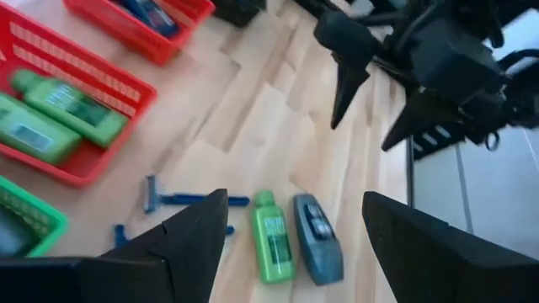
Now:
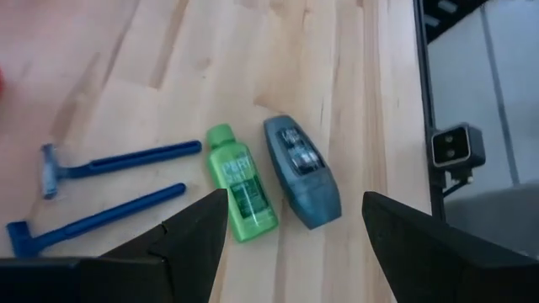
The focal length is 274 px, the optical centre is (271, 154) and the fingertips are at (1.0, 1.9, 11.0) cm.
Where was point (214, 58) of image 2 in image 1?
[267, 140]
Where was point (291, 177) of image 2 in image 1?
[311, 240]
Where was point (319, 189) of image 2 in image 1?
[329, 254]
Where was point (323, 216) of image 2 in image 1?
[330, 276]
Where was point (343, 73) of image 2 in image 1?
[352, 173]
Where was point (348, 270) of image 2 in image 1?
out of view
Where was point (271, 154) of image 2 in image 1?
[297, 221]
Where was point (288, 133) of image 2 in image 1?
[312, 207]
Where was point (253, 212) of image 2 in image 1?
[281, 260]
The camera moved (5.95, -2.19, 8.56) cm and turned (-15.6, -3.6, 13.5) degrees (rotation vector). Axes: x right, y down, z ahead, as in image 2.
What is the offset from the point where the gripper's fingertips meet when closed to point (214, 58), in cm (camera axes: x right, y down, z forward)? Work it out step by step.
Match in image 1: (267, 140)
Lens distortion: small
Without the rotation = (267, 140) rotated by (15.6, 3.6, -13.5) degrees = (272, 62)
Parallax in x = 272 - 214 = 58 px
Pixels from centre = 272 - 271 = 1 px
Depth = (focal length · move right - pixels from centre · move ahead) / parallax = (274 · 5.95 - 1 · 8.56) / 58 = (1630.3 - 8.56) / 58 = 1621.74 / 58 = 28.0 cm
Right of the camera = (x - centre x) · depth / focal length = (214 - 271) · 28.0 / 274 = -5.8 cm
Down from the camera = (y - centre y) · depth / focal length = (58 - 154) · 28.0 / 274 = -9.8 cm
From the fingertips = (right, down, depth) - fingertips = (-5.8, -9.8, 28.0) - (1.0, 1.9, 11.0) = (-6.8, -11.7, 17.0) cm
Between the fingers? no
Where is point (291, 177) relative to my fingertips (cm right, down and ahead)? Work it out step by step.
Match in image 1: (311, 240)
Lens distortion: small
Without the rotation = (311, 240) rotated by (15.6, 3.6, -13.5) degrees = (337, 151)
Parallax in x = 337 - 291 = 46 px
Pixels from centre = 337 - 271 = 66 px
Depth = (focal length · move right - pixels from centre · move ahead) / parallax = (274 · 5.95 - 66 · 8.56) / 46 = (1630.3 - 564.96) / 46 = 1065.34 / 46 = 23.2 cm
Right of the camera = (x - centre x) · depth / focal length = (291 - 271) · 23.2 / 274 = 1.7 cm
Down from the camera = (y - centre y) · depth / focal length = (177 - 154) · 23.2 / 274 = 1.9 cm
From the fingertips = (right, down, depth) - fingertips = (1.7, 1.9, 23.2) - (1.0, 1.9, 11.0) = (0.7, 0.0, 12.2) cm
Between the fingers? no
